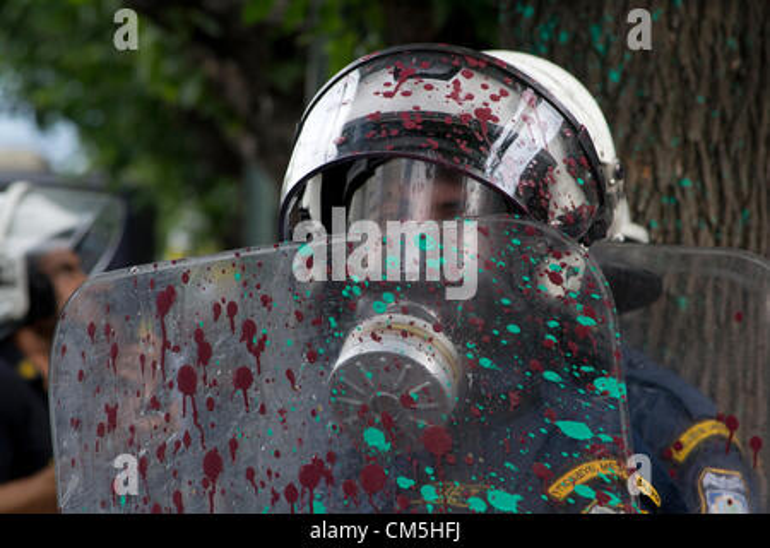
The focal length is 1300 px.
Check the length of the helmet visor at 449,132. Reply in plain English.
Answer: Maybe 0.28 metres.
How far is the white helmet at 591,125 from where the picture was taken? Reply in plain English.
Answer: I'd estimate 1.33 metres.
Which of the two, the transparent riot shield at 348,379 or the person wearing dark helmet at 519,175, is further from the camera? Reply in plain English.
Answer: The person wearing dark helmet is further away.
